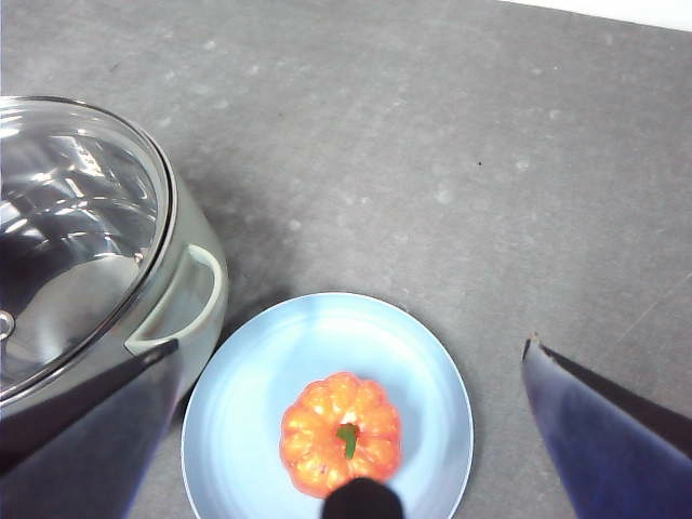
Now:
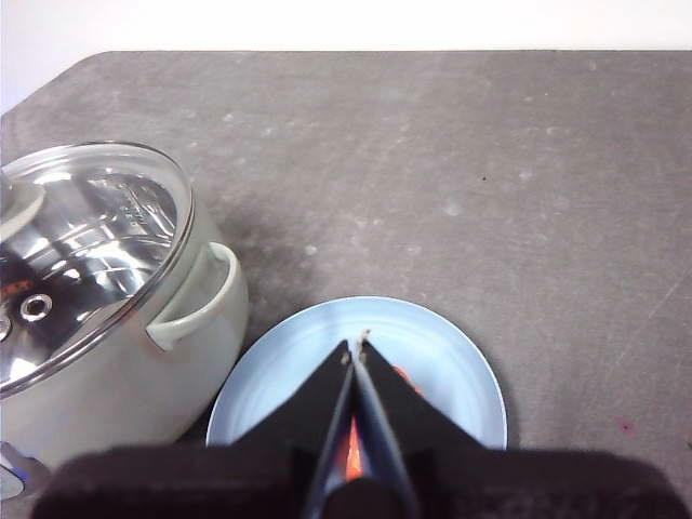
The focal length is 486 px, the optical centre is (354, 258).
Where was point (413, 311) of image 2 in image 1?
[395, 314]
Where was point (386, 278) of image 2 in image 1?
[370, 267]
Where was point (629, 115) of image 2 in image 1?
[636, 107]
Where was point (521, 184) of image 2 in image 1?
[517, 175]
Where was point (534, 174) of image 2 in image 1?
[531, 165]
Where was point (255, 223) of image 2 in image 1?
[237, 185]
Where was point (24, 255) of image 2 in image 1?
out of view
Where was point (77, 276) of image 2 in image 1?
[40, 237]
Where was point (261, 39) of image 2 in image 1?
out of view
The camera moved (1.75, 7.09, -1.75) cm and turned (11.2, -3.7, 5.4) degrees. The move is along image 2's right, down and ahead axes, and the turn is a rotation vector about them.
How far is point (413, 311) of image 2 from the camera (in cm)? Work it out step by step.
Same point in image 1: (395, 314)
Lens distortion: small
Without the rotation = (395, 314) rotated by (-11.2, 3.7, -5.4) degrees = (439, 409)
Disparity in y = 409 - 311 = 98 px
Pixels from centre = 409 - 258 = 151 px
Depth = (focal length × move down - pixels from centre × move ahead) / disparity = (486 × 7.09 - 151 × (-1.75)) / 98 = (3445.74 - (-264.25)) / 98 = 3709.99 / 98 = 37.9 cm
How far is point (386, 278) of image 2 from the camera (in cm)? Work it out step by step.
Same point in image 1: (370, 267)
Lens distortion: small
Without the rotation = (370, 267) rotated by (-11.2, 3.7, -5.4) degrees = (408, 361)
Disparity in y = 361 - 278 = 83 px
Pixels from centre = 361 - 258 = 103 px
Depth = (focal length × move down - pixels from centre × move ahead) / disparity = (486 × 7.09 - 103 × (-1.75)) / 83 = (3445.74 - (-180.25)) / 83 = 3625.99 / 83 = 43.7 cm
